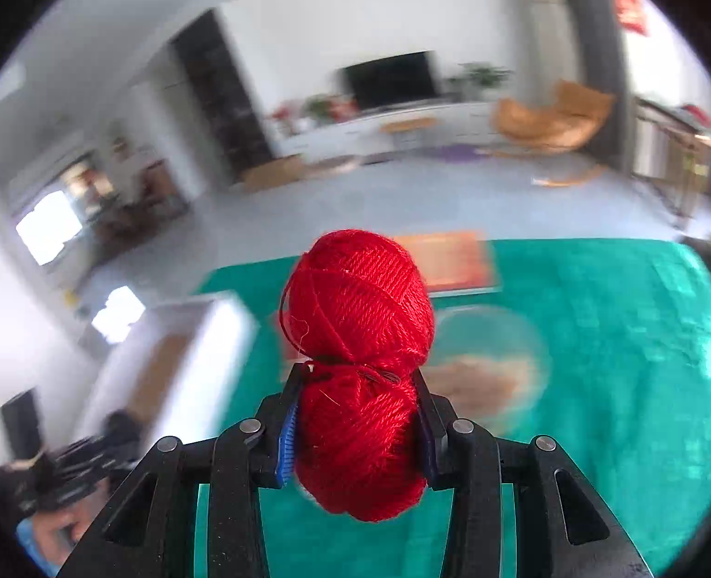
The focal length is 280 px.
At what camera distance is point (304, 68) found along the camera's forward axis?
2.395 metres

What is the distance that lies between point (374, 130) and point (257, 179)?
1.425m

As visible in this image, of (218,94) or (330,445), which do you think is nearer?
(330,445)

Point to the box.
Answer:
[191,343]

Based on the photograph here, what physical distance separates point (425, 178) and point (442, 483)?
2459mm

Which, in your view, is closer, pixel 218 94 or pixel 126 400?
pixel 126 400

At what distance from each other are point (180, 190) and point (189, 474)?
15.025 feet

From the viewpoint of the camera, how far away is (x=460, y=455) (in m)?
0.066

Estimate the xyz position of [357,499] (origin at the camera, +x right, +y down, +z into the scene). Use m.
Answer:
(0.001, 0.074, 0.080)

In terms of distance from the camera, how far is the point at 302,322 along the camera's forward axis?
10.7 cm

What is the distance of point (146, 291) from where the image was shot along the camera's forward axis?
2.300 metres

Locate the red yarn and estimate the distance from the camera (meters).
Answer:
(359,316), 0.101 meters

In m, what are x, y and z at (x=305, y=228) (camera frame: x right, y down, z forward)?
(-0.382, -0.472, 2.128)

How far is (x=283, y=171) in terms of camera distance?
2853mm

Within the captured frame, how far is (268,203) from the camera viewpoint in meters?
2.770

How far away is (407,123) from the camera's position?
2436 millimetres

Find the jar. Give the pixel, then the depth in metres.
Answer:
(496,353), 0.365 metres

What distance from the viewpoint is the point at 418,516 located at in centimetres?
24.3

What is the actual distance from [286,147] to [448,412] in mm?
3476

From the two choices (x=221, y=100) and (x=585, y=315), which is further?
(x=221, y=100)
